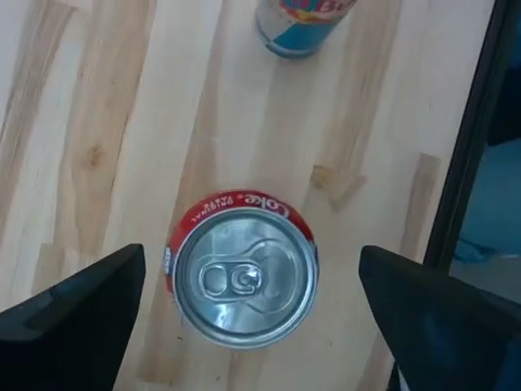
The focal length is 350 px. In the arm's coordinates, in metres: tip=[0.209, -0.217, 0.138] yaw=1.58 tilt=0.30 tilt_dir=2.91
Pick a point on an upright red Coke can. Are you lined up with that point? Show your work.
Upright red Coke can: at (243, 285)
Going straight down, the gripper lands at: (244, 246)
Offset right in the picture ≈ -0.001 m
Offset up in the picture ≈ -0.015 m
Picture right, in the arm's axes = (cos(yaw), sin(yaw)) = (cos(1.58), sin(1.58)) = (-0.009, 1.000)
Picture up, in the arm's axes = (-sin(yaw), cos(yaw)) = (-1.000, -0.009)
Move = offset right * picture right + offset up * picture up = -0.001 * (-0.009, 1.000) + (-0.015) * (-1.000, -0.009) = (0.015, -0.001) m
Goal = tip + move = (0.209, -0.217) + (0.015, -0.001) = (0.224, -0.218) m
Distance to move = sqrt(0.015^2 + (-0.001)^2) = 0.015 m
Lined up (within 0.02 m)? 0.015 < 0.02, so yes
